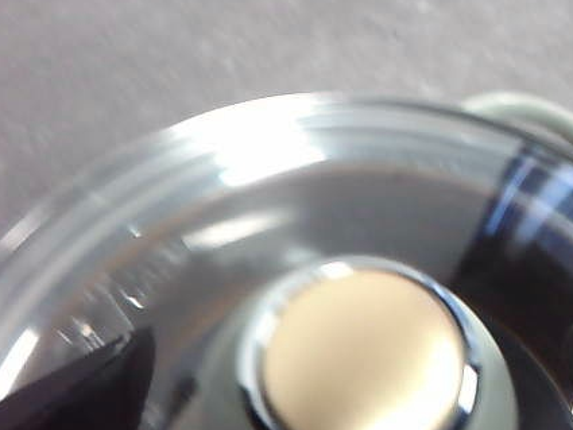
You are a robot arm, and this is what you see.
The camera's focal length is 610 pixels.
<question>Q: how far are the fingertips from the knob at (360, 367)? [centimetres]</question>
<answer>1.4 centimetres</answer>
